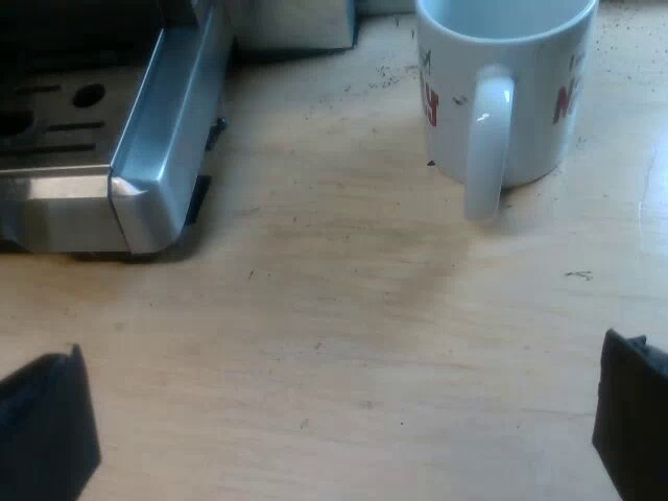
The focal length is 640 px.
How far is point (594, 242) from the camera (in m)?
0.314
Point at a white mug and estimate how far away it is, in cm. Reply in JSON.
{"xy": [502, 62], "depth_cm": 27.1}
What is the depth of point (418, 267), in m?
0.323
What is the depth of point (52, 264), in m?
0.365
